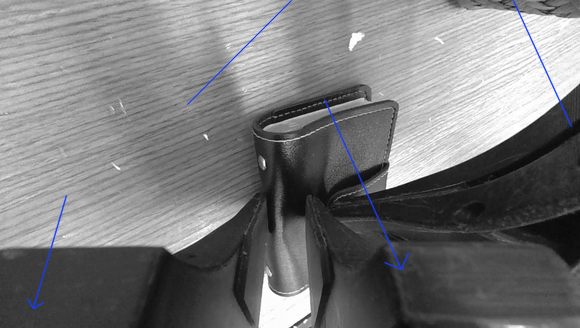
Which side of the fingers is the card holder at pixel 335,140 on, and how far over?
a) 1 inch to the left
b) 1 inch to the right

b)

